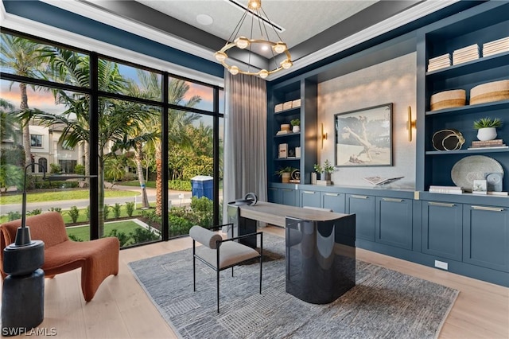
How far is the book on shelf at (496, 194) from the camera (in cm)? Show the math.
Edges: (487, 193), (508, 194)
Real span ≈ 24.2 cm
Span in pixels = sqrt((508 - 487)^2 + (194 - 193)^2) = 21 px
Focal length ≈ 240 px
Depth = focal length * real span / span in pixels = 240 * 24.2 / 21 = 276.6 cm
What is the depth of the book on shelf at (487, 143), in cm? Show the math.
Edges: (471, 144), (503, 142)
Real span ≈ 36.9 cm
Span in pixels = sqrt((503 - 471)^2 + (144 - 142)^2) = 32 px
Depth = focal length * real span / span in pixels = 240 * 36.9 / 32 = 276.8 cm
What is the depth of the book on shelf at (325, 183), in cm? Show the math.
Edges: (316, 182), (332, 183)
Real span ≈ 29.0 cm
Span in pixels = sqrt((332 - 316)^2 + (183 - 182)^2) = 16 px
Depth = focal length * real span / span in pixels = 240 * 29.0 / 16 = 435.0 cm
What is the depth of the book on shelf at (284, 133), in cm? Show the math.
Edges: (276, 133), (292, 132)
Real span ≈ 35.2 cm
Span in pixels = sqrt((292 - 276)^2 + (133 - 132)^2) = 16 px
Depth = focal length * real span / span in pixels = 240 * 35.2 / 16 = 528.0 cm
